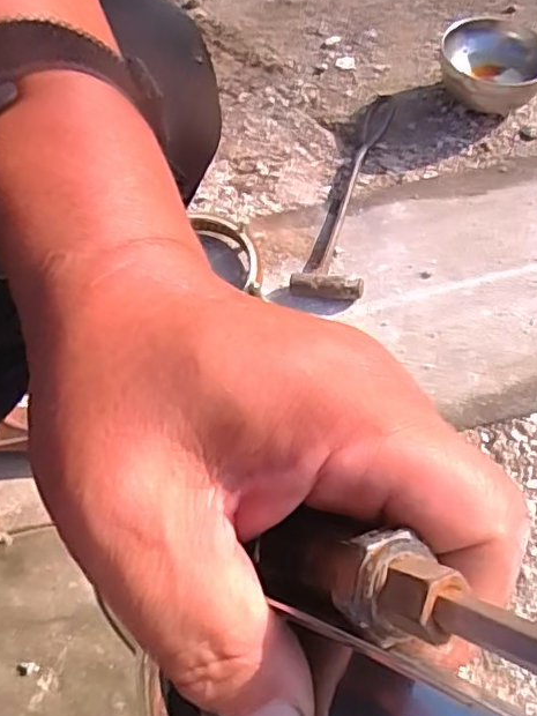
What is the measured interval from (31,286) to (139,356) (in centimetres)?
5.0

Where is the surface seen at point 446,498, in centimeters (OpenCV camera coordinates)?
(3.6, 2.8, 12.6)

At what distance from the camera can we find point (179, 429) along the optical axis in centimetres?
13.4

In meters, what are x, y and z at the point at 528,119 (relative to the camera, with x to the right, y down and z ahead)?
(0.308, -0.282, 0.725)

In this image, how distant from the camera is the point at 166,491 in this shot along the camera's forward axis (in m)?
0.13

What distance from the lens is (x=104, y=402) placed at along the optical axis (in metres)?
0.14

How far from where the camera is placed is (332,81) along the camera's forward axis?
2.793ft

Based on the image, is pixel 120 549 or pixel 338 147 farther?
pixel 338 147

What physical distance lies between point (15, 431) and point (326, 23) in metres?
0.70

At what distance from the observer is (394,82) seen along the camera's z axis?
824 millimetres

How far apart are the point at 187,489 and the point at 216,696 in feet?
0.14

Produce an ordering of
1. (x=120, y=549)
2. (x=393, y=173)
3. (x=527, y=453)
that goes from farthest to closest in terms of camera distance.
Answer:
(x=393, y=173), (x=527, y=453), (x=120, y=549)

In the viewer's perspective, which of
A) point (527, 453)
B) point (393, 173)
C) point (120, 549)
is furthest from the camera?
point (393, 173)

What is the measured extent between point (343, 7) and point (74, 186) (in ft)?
2.94

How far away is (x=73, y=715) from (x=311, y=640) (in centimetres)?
46.6

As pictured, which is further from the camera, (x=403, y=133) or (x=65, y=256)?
(x=403, y=133)

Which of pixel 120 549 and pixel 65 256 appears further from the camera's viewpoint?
pixel 65 256

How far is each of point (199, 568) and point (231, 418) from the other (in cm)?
3.0

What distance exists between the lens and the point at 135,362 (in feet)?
0.47

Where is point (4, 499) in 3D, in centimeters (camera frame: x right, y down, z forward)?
(-23.7, 12.9, 61.9)

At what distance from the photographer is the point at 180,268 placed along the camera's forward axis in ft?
0.56

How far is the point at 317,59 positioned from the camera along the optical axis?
87.8 centimetres

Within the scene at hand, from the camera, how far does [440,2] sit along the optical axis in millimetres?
871
